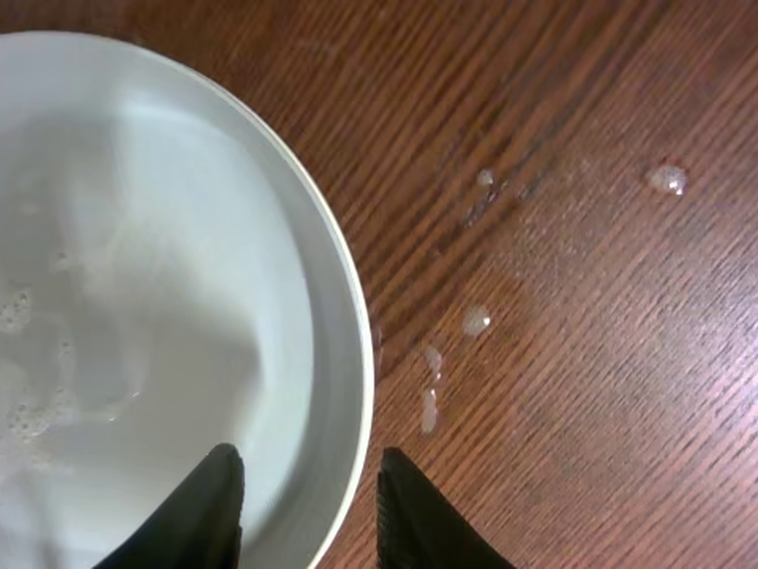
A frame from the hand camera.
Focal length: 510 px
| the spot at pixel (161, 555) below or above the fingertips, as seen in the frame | below |
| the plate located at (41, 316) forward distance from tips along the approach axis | 6.9cm |
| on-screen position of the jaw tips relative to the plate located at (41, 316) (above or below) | below |
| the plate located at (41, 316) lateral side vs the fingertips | left |
